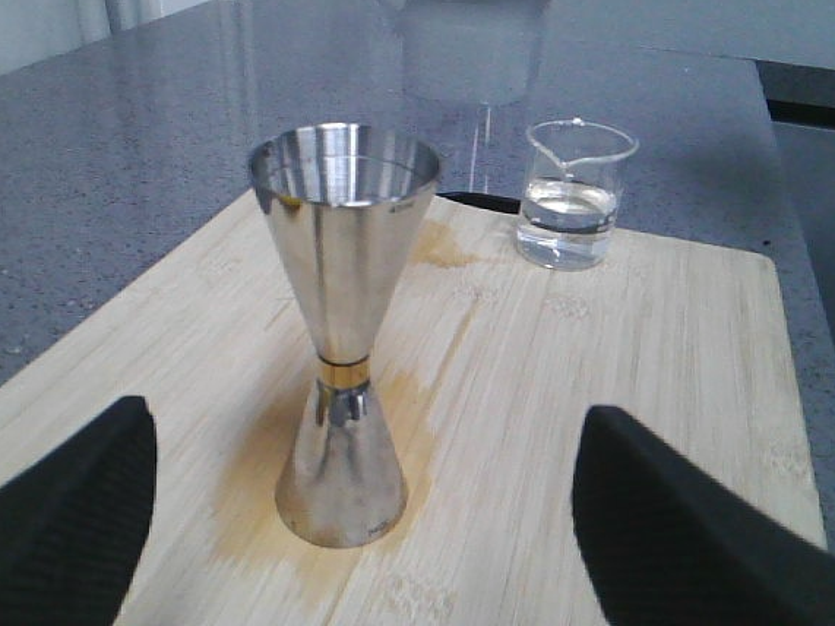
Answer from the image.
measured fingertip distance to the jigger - 7 centimetres.
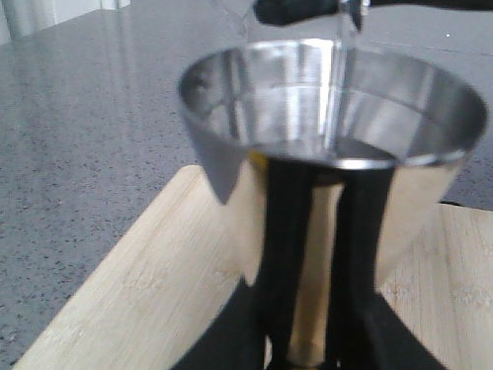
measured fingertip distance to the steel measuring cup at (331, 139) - 5 centimetres.
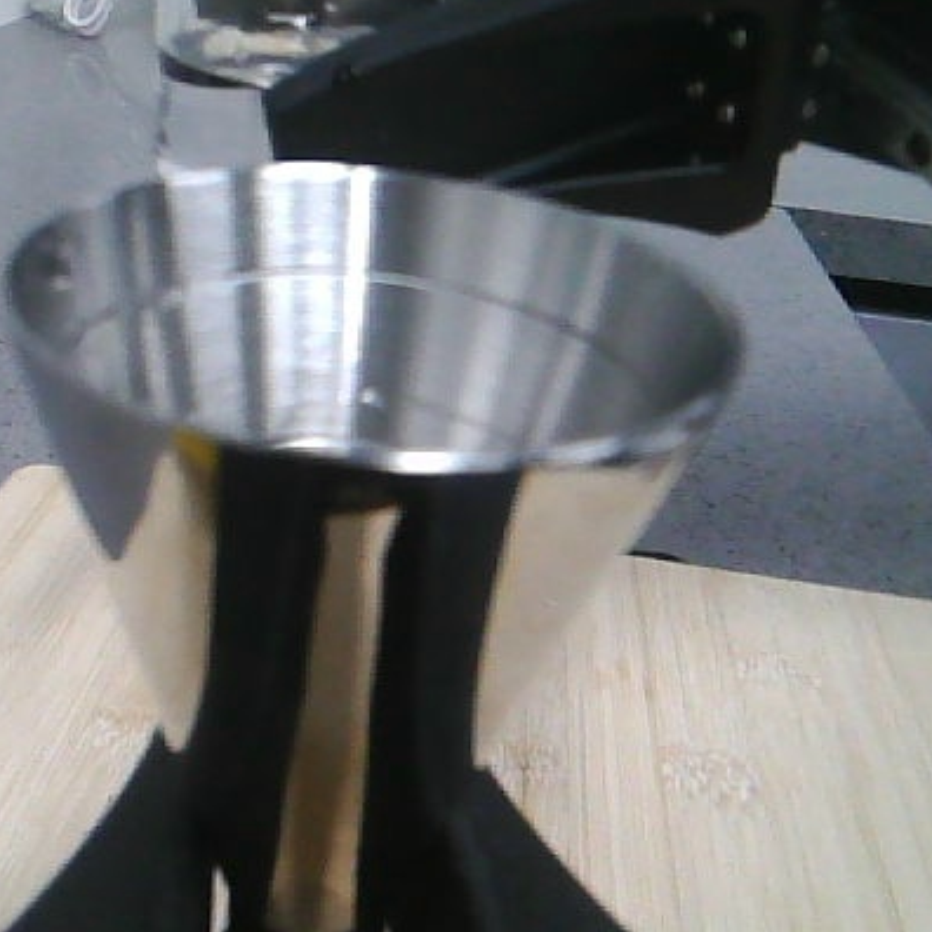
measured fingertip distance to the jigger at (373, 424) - 4 centimetres.
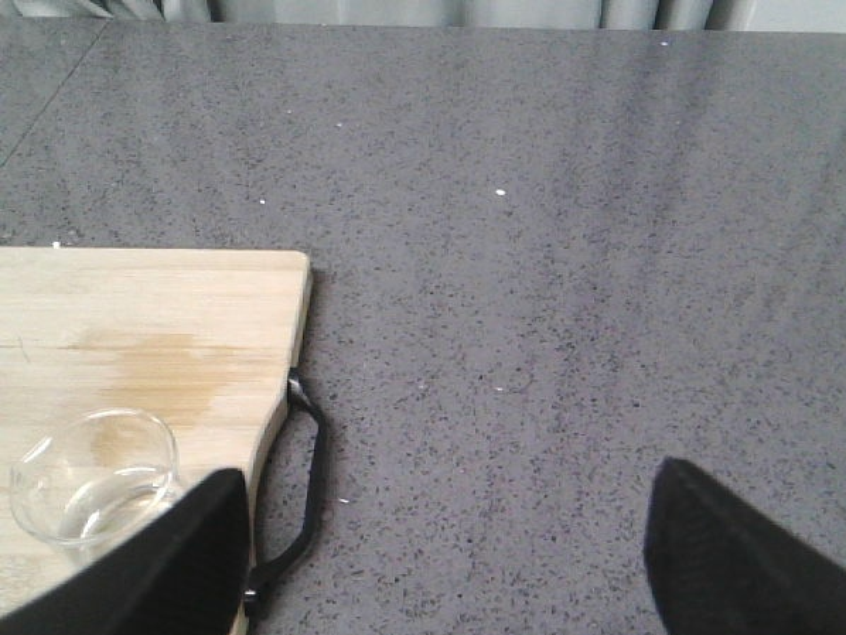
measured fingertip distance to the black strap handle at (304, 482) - 20 centimetres.
